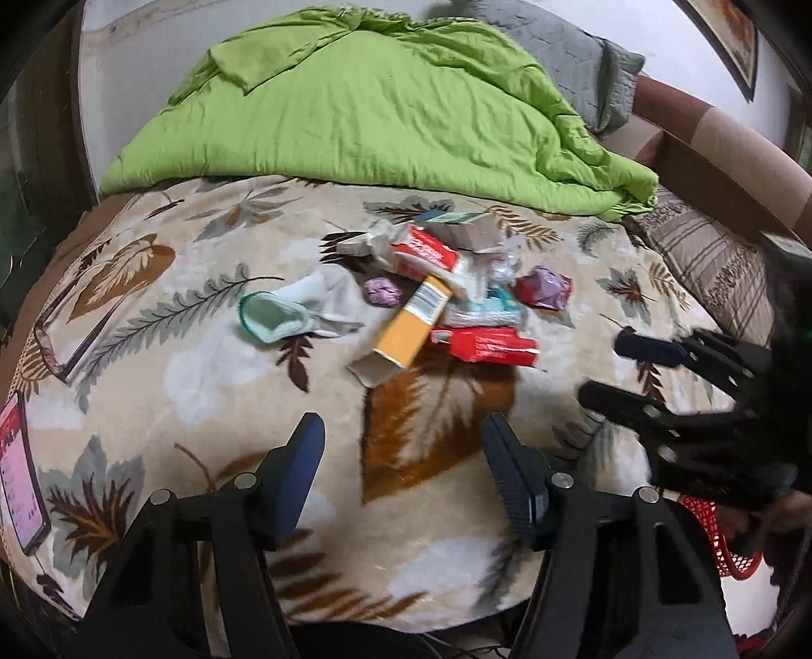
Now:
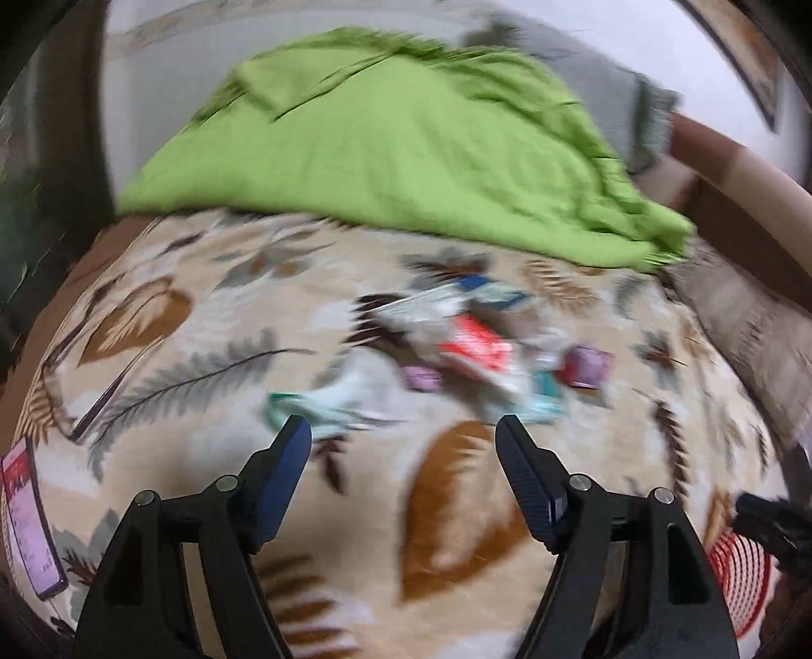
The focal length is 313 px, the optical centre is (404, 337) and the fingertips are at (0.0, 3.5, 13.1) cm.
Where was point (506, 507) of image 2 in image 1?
[467, 405]
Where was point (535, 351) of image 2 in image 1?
[490, 262]
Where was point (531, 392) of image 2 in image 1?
[488, 304]
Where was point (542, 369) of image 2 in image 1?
[498, 282]
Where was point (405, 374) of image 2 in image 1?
[367, 289]
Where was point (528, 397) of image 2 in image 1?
[484, 307]
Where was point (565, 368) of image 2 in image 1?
[523, 286]
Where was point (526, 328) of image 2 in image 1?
[480, 238]
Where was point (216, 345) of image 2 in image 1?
[195, 283]
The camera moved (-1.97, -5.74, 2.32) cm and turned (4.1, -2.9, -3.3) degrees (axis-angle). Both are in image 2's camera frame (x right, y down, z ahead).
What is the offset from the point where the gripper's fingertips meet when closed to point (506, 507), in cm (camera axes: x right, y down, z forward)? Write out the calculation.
Match in image 1: (467, 405)
Lens distortion: too large to triangulate
Depth by eye ≈ 20.4 cm
Right of the camera ≈ 7.8 cm
Down from the camera ≈ 13.0 cm
From the fingertips = (right, down, depth) − fingertips = (7.8, 13.0, 20.4) − (0.0, 3.5, 13.1) = (7.8, 9.5, 7.3) cm
If I closed now, would that point be between the fingertips? no
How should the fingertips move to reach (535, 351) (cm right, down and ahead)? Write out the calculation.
Match in image 1: (490, 262)
Lens distortion: too large to triangulate
Depth by eye ≈ 26.9 cm
Right of the camera ≈ 12.0 cm
Down from the camera ≈ 1.3 cm
From the fingertips = (right, down, depth) − fingertips = (12.0, 1.3, 26.9) − (0.0, 3.5, 13.1) = (12.0, -2.2, 13.8) cm
If I closed now, would that point be between the fingertips? no
